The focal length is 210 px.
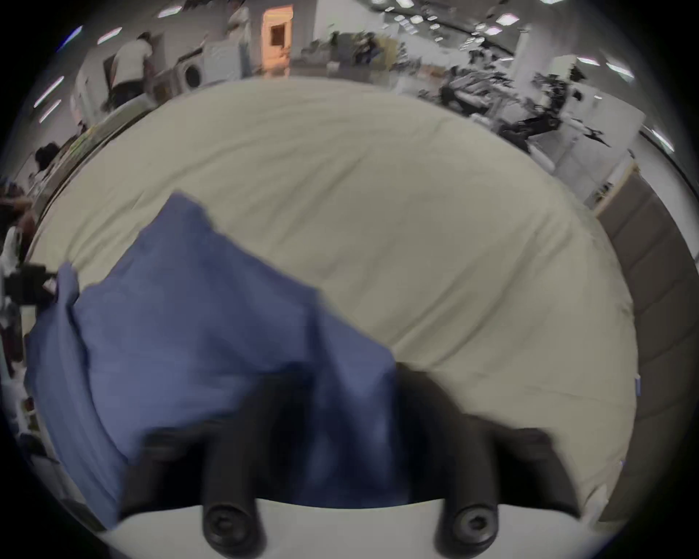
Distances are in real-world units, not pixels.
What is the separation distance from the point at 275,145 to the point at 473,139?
1.302ft

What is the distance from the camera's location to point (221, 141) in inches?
7.36

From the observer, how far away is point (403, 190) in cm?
17.8

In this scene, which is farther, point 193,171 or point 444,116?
point 444,116

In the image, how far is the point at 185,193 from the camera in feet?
0.469

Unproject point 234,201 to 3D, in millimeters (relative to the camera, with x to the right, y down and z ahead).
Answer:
(-93, -64, 144)

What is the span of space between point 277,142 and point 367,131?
0.397ft

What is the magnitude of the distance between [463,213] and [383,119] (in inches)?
8.64

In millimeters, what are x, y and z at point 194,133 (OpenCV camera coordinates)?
(-229, -218, 198)

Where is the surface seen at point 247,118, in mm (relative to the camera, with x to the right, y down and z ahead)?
(-154, -243, 224)

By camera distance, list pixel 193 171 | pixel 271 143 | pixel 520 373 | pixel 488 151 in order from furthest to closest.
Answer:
1. pixel 488 151
2. pixel 271 143
3. pixel 193 171
4. pixel 520 373

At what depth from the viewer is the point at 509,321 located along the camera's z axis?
0.130 meters

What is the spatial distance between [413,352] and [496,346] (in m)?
0.070

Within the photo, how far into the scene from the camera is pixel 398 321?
118 millimetres

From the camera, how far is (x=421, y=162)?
21.1 cm

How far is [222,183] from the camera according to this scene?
0.152 m

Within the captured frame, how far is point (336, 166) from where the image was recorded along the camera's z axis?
7.10 inches

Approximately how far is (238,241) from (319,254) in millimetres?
58

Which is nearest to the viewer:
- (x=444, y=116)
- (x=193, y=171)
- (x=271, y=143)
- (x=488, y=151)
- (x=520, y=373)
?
(x=520, y=373)

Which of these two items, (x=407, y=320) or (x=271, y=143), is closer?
(x=407, y=320)

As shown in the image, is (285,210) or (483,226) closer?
(285,210)

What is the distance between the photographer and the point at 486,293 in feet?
0.450
